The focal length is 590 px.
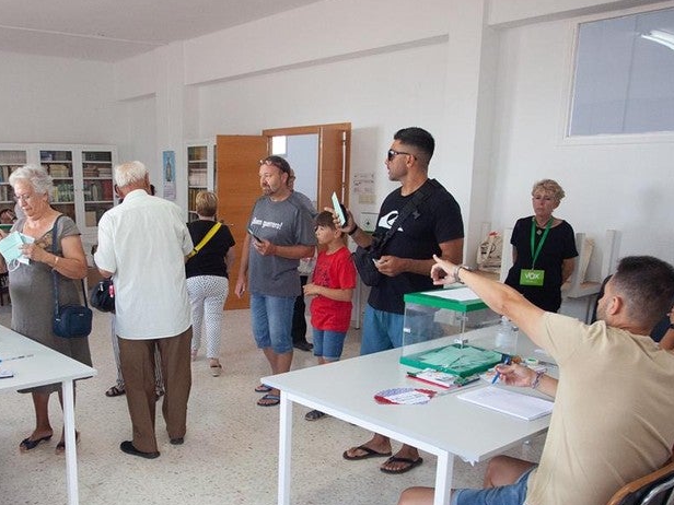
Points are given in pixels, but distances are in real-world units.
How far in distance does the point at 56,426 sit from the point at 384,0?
14.5ft

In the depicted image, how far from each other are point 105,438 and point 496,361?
226cm

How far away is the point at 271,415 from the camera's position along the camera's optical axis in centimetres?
384

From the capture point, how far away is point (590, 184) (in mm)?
4722

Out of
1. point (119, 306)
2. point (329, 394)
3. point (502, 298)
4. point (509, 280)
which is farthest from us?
point (509, 280)

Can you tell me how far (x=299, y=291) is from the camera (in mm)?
4014

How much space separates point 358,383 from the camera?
7.86 ft

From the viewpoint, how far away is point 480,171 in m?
5.07

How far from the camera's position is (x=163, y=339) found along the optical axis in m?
3.05

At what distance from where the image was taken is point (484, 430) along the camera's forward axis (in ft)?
6.54

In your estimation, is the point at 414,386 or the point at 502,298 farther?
the point at 414,386

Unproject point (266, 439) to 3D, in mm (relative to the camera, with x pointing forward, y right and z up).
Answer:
(3470, -438, -1139)

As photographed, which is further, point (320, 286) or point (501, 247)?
point (501, 247)

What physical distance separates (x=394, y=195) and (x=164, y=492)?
1968 millimetres

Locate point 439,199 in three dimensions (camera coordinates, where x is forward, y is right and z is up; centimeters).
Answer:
(311, 49, 26)

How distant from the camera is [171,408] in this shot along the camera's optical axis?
128 inches

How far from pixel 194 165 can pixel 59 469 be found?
522 cm

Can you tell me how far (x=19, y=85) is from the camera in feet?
25.5

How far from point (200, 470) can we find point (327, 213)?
5.48ft

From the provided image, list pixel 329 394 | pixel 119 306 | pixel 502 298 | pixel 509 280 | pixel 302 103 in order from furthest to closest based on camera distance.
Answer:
pixel 302 103, pixel 509 280, pixel 119 306, pixel 329 394, pixel 502 298

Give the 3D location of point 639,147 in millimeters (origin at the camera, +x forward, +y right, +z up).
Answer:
(4509, 2019, 705)

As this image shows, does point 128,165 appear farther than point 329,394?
Yes

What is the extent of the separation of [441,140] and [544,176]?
0.86m
